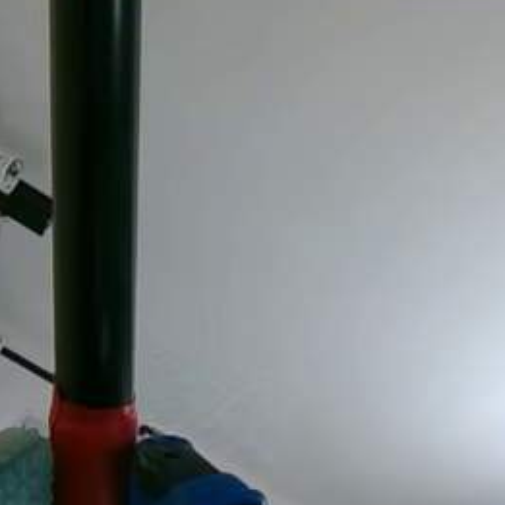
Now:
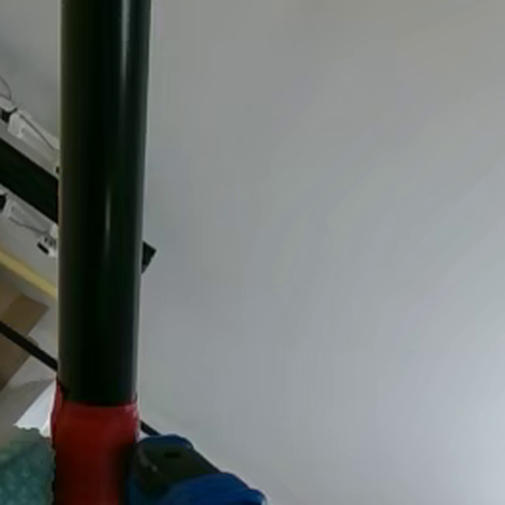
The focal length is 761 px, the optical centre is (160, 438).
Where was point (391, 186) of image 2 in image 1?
[289, 121]
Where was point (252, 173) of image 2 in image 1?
[149, 116]
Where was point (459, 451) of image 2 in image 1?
[377, 384]
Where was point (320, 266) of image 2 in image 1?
[226, 208]
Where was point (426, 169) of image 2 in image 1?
[321, 100]
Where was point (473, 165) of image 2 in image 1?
[366, 94]
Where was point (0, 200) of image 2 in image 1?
out of view
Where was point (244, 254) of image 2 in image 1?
[150, 201]
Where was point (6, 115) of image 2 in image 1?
out of view
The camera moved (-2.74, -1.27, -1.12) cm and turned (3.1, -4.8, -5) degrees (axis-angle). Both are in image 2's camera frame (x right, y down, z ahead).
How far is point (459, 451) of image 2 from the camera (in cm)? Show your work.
In image 1: (377, 384)
Lens distortion: small
With the camera's turn undone = (377, 384) rotated by (-3.1, 4.8, 5) degrees = (450, 447)
Shift in x = 450 - 459 = -9 px, too small to triangulate
Estimated depth ≈ 182.5 cm
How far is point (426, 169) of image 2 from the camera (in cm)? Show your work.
In image 1: (321, 100)
Lens distortion: small
With the camera's turn undone = (321, 100) rotated by (-3.1, 4.8, 5) degrees = (412, 159)
Shift in x = 412 - 426 = -14 px
Pixels from centre = 412 - 160 = 252 px
Depth = (focal length × move right - pixels from centre × move ahead) / shift = (761 × (-2.74) - 252 × (-1.12)) / (-14) = (-2085.14 - (-282.24)) / (-14) = -1802.9 / (-14) = 128.8 cm
